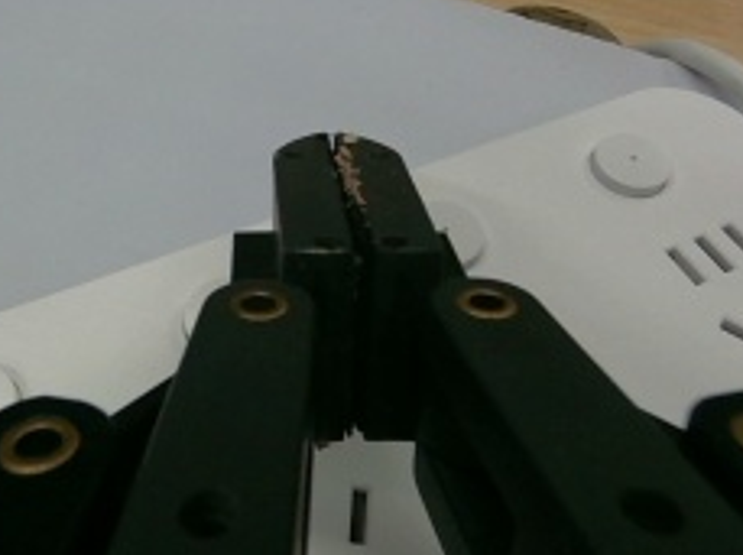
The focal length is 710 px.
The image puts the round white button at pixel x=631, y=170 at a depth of 0.13 metres.
